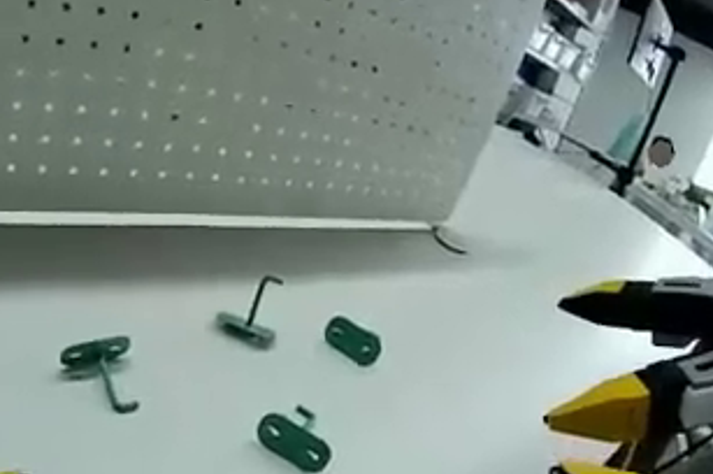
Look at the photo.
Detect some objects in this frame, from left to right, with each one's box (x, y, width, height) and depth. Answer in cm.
- green pegboard hook: [60, 337, 79, 77], 26.8 cm
- green pegboard hook: [216, 274, 67, 75], 33.9 cm
- green pegboard hook: [255, 407, 77, 67], 26.1 cm
- green pegboard hook: [325, 316, 56, 51], 36.0 cm

